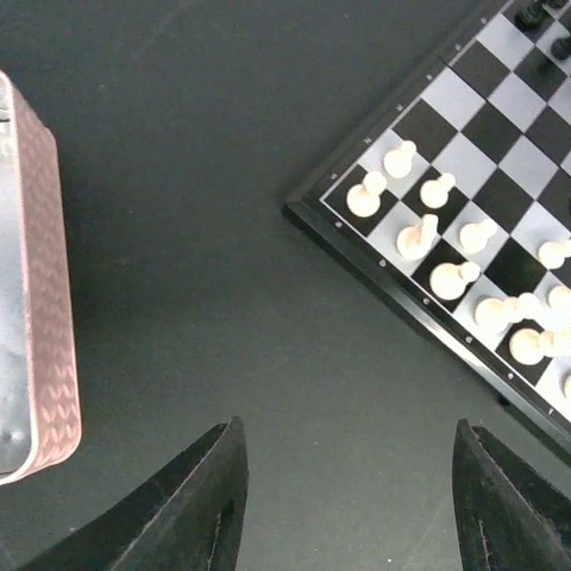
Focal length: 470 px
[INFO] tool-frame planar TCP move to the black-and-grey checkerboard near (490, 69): 8.7 cm right and 6.9 cm up
